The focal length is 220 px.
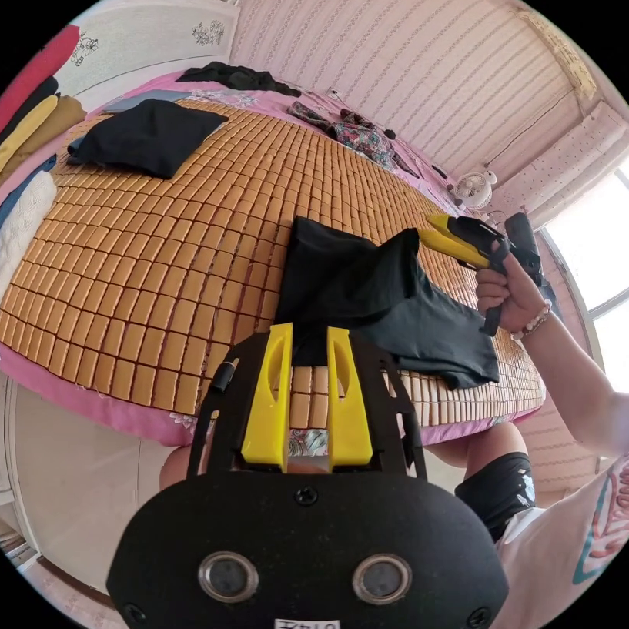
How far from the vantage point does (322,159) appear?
52.1 centimetres

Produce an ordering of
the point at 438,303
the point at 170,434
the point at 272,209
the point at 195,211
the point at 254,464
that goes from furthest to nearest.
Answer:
the point at 438,303 → the point at 272,209 → the point at 195,211 → the point at 170,434 → the point at 254,464

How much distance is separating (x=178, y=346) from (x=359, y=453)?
0.217 m

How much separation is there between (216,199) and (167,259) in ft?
0.454

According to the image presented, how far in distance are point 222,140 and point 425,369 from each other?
646 millimetres

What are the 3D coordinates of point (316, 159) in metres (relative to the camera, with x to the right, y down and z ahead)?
(0.004, -0.418, 0.503)

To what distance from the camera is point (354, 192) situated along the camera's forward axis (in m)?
0.501

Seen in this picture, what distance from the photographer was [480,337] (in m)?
0.470

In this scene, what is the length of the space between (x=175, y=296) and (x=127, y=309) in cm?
6.0

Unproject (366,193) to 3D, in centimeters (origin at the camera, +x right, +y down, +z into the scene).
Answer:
(14.1, -32.9, 53.0)

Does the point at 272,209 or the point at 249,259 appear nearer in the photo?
the point at 249,259

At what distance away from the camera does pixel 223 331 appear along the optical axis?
0.234 metres

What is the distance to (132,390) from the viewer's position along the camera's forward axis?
0.544 feet

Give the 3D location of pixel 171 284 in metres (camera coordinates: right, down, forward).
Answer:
(-0.171, -0.038, 0.226)

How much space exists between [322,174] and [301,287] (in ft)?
1.200

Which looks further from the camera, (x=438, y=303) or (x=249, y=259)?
(x=438, y=303)

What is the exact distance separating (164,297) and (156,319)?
29mm

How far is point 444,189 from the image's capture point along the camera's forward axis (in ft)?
3.555

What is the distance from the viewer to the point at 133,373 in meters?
0.173

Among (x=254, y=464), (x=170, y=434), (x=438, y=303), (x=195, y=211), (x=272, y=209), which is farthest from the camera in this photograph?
(x=438, y=303)

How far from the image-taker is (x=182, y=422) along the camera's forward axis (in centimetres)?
18.8

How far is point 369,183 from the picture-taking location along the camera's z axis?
0.572 meters

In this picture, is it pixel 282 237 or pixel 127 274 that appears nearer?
pixel 127 274
